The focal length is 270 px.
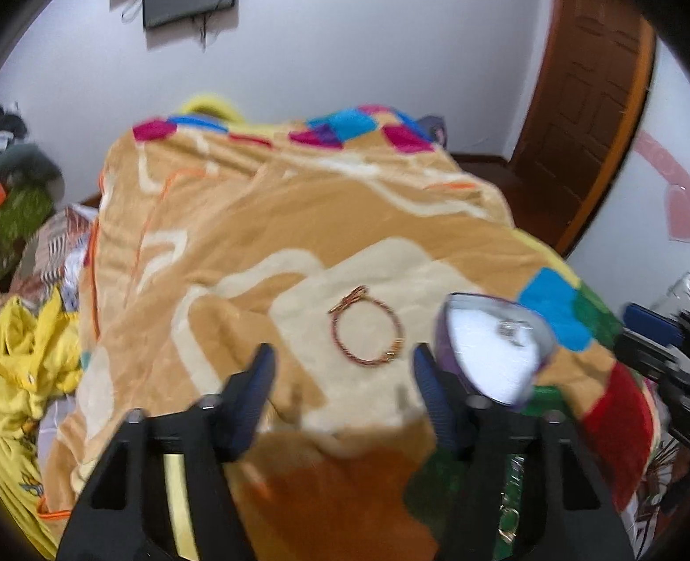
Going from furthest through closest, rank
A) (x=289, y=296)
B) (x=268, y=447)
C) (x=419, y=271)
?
(x=419, y=271) → (x=289, y=296) → (x=268, y=447)

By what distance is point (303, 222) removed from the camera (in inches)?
9.78

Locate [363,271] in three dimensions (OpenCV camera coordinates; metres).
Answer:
(0.016, -0.008, 0.235)

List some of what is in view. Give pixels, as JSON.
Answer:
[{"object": "bracelet", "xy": [367, 329]}]

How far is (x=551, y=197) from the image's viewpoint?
1.421 meters

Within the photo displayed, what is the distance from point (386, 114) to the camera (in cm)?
58.2

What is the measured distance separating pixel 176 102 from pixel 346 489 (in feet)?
4.556

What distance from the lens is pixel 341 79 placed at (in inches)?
41.07

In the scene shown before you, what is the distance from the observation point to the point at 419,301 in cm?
22.4

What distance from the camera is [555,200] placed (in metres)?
1.391

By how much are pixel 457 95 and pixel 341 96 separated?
743mm

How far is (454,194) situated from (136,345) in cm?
47.7

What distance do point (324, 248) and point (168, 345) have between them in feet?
0.509

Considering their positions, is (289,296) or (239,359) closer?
(239,359)

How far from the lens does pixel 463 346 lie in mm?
175

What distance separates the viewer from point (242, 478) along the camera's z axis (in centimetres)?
10.3

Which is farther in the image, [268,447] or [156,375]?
[156,375]

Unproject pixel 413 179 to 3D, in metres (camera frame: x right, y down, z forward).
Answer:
(0.129, -0.189, 0.475)
